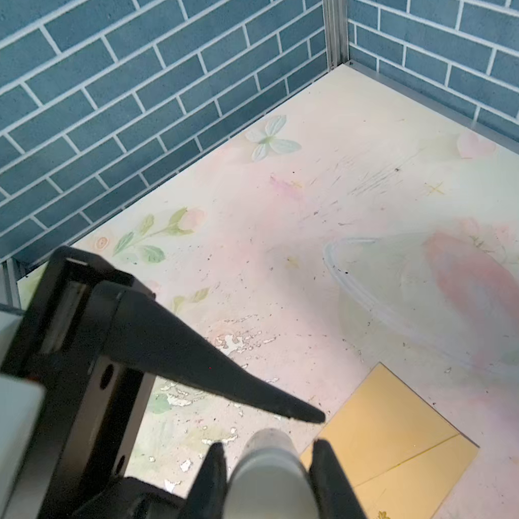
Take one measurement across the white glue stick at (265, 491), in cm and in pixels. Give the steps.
Physical span ≈ 1.8 cm
Opposite edges: (228, 491), (312, 491)
Span in the image = 312 - 228 = 84 px
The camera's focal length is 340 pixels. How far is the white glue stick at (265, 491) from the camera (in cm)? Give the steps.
Distance = focal length · physical span / span in the image = 340 · 1.8 / 84 = 7.3 cm
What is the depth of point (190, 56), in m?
0.574
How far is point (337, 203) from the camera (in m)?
0.503
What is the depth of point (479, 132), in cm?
52.1
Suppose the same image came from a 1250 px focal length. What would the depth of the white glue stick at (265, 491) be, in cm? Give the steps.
Distance = focal length · physical span / span in the image = 1250 · 1.8 / 84 = 26.8 cm
